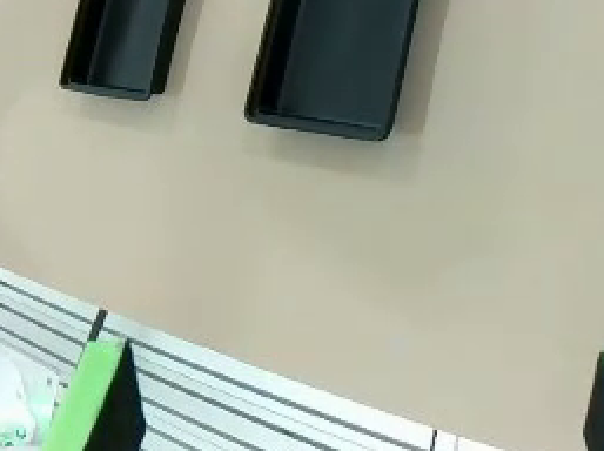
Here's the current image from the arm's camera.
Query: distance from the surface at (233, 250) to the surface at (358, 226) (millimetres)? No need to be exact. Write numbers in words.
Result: one hundred twenty-four millimetres
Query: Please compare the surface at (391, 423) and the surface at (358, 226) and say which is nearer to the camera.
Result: the surface at (358, 226)
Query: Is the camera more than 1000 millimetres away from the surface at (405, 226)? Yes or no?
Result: no
